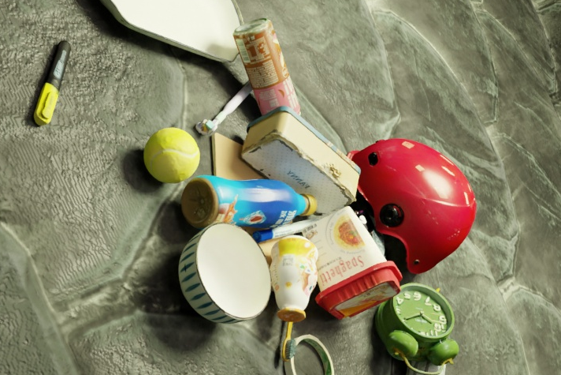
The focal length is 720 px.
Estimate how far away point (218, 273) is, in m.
0.806
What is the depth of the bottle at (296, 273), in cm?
93.4
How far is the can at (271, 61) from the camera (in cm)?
103.9
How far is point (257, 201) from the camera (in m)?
0.897
